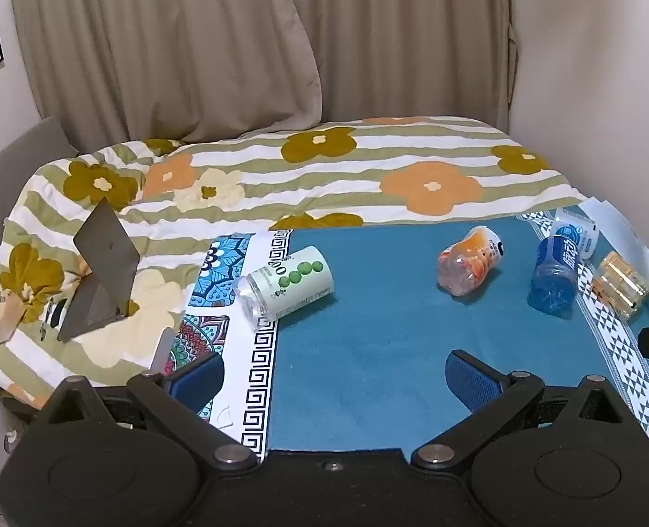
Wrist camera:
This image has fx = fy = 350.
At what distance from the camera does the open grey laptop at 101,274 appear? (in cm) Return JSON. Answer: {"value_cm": 62.3}
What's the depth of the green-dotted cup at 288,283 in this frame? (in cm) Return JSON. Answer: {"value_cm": 37.7}
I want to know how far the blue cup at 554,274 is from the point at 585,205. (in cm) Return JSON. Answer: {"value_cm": 31.1}
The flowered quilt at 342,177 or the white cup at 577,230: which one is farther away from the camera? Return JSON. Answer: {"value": "flowered quilt"}
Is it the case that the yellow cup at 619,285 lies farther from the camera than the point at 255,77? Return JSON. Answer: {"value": false}
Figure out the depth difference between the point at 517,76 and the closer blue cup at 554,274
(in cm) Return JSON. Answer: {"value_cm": 83.8}
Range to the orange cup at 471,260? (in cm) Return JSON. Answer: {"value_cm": 36.8}
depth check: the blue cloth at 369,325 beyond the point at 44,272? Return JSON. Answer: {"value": false}
